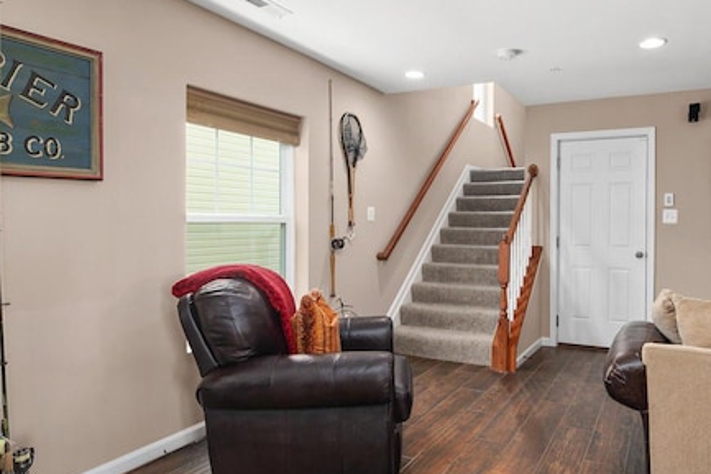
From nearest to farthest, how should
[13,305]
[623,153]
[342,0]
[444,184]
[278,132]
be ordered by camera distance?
[13,305] → [342,0] → [278,132] → [623,153] → [444,184]

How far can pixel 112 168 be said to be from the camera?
2491mm

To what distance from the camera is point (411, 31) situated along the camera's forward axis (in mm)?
3033

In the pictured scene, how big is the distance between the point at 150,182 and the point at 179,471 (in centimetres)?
135

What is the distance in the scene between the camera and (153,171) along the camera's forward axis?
8.73 ft

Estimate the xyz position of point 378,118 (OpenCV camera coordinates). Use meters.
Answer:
(0.20, -0.99, 4.41)

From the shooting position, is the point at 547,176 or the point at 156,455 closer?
the point at 156,455

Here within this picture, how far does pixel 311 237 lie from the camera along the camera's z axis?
3675mm

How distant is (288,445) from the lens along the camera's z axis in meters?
2.09

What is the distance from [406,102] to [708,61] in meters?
2.42

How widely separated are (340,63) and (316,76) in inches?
7.7

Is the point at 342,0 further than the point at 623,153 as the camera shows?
No

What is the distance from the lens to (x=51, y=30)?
226cm

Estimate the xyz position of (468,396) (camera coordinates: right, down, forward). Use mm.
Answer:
(750, 1043, 3448)

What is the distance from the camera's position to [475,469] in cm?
244

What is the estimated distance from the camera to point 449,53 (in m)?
3.36

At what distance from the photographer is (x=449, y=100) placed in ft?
18.8

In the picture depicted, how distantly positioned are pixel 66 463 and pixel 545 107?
14.7 ft

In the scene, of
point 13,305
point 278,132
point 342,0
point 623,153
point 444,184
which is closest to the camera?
point 13,305

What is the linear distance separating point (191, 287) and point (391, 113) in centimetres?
268

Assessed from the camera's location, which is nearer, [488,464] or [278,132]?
[488,464]

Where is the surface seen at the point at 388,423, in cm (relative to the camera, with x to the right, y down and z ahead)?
(13, 73, 208)

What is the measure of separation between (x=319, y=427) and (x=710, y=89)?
417 cm
